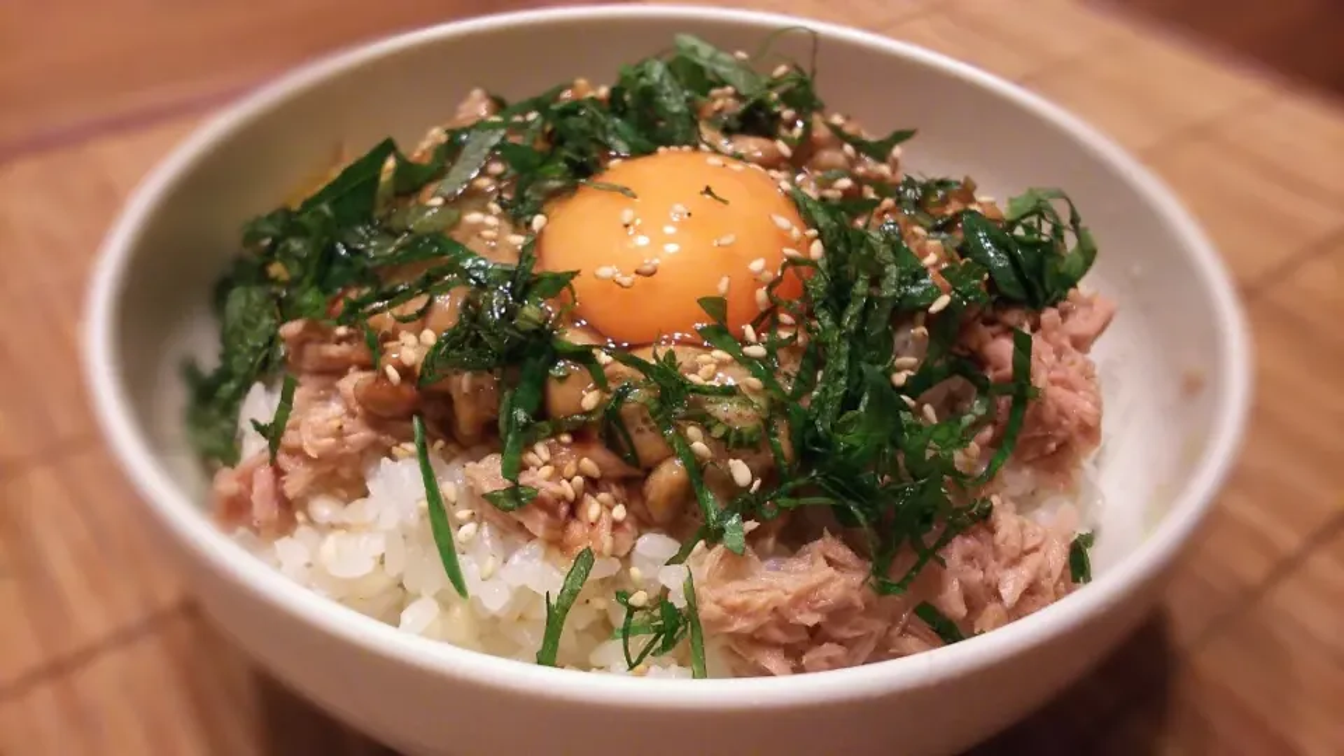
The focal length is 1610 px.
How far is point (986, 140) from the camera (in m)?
0.268
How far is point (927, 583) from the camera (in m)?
0.203
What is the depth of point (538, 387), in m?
0.209
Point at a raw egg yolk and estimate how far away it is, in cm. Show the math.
Position in the image: (672, 244)
Opposite edges: (538, 258), (804, 230)
Size in pixels = sqrt((804 - 538)^2 + (258 - 230)^2) = 267 px
Physical size ≈ 3.7 cm
Depth = focal length * physical size / size in pixels = 1610 * 3.7 / 267 = 22.3 cm
